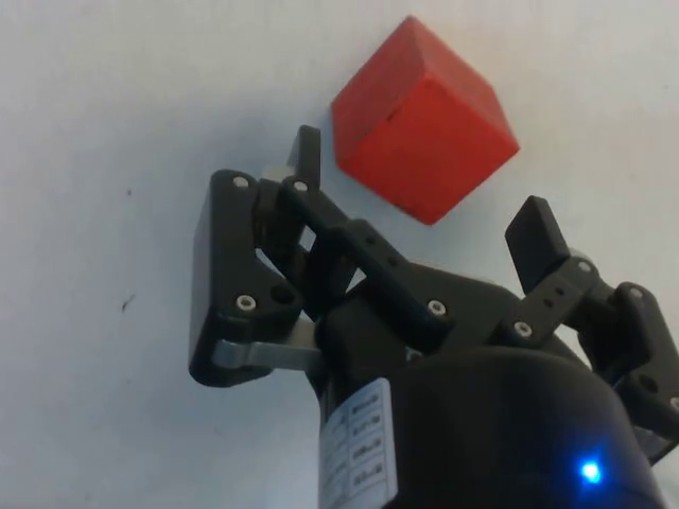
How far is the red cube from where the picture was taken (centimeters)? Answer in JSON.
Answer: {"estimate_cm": 22.7}
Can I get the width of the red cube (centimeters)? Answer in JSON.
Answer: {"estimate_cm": 6.7}
